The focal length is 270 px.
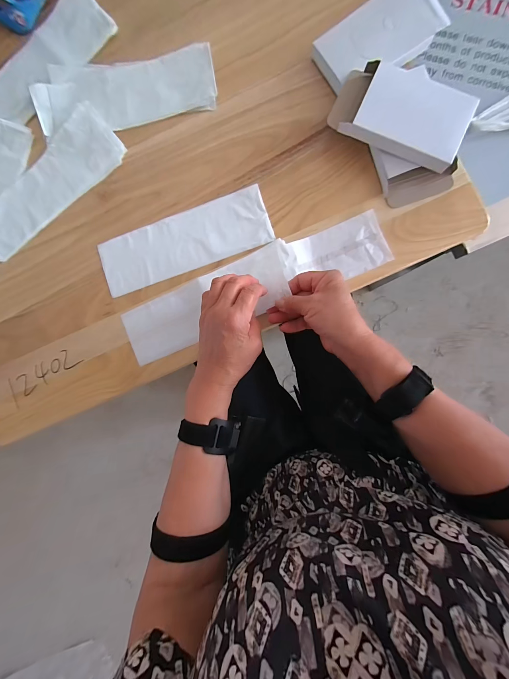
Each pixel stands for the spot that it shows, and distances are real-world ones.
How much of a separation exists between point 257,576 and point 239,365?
0.175m

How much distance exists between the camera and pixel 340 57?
0.348 metres

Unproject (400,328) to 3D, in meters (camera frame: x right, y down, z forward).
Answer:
(0.475, -0.034, 0.873)

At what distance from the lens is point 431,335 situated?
838mm

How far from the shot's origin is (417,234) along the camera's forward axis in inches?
13.97

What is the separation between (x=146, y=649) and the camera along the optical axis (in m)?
0.190

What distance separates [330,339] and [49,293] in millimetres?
420

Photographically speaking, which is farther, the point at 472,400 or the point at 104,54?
the point at 472,400

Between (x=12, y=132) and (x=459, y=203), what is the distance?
64.1 cm

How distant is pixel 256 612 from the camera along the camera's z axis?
0.167 m

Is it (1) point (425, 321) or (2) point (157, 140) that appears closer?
(2) point (157, 140)

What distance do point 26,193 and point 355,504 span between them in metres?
0.599

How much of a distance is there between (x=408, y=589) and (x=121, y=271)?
1.453 feet

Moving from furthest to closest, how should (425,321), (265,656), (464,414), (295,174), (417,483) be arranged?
(425,321) → (295,174) → (417,483) → (464,414) → (265,656)

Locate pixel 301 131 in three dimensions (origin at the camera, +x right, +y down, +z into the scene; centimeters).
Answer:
(6.5, -29.0, 37.4)

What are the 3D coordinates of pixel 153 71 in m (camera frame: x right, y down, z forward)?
(-0.145, -0.386, 0.387)

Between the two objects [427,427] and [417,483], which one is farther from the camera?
[417,483]

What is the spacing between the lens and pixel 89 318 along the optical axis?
0.401 m

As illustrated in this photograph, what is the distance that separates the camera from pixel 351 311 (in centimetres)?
27.8

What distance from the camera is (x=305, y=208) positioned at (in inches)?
14.68

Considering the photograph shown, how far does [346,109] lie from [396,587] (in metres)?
0.457

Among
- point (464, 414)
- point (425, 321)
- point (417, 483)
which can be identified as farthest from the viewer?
point (425, 321)

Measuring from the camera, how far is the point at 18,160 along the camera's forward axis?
1.340 feet
